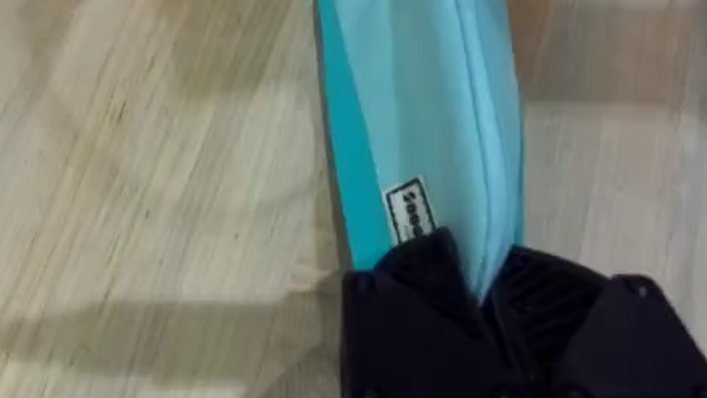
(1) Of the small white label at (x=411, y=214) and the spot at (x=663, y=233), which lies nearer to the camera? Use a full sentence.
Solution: Comparing the small white label at (x=411, y=214) with the spot at (x=663, y=233), the nearer to the camera is the small white label at (x=411, y=214).
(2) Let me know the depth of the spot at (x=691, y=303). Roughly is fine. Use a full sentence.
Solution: From the lens, the spot at (x=691, y=303) is about 293 mm away.
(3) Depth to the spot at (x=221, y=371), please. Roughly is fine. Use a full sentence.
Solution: The distance between the camera and the spot at (x=221, y=371) comes out to 235 mm.
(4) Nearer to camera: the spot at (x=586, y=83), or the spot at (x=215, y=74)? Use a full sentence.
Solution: In this photo, of the spot at (x=586, y=83) and the spot at (x=215, y=74), the one closer to the camera is the spot at (x=215, y=74).
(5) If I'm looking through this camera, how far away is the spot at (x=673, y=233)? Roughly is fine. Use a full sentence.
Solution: Measured from the camera, the spot at (x=673, y=233) is 302 mm away.
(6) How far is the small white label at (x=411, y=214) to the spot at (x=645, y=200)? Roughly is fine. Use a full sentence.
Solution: A straight line from the small white label at (x=411, y=214) to the spot at (x=645, y=200) would be 170 mm long.
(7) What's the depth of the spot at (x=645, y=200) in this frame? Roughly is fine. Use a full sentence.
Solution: The camera is separated from the spot at (x=645, y=200) by 304 mm.
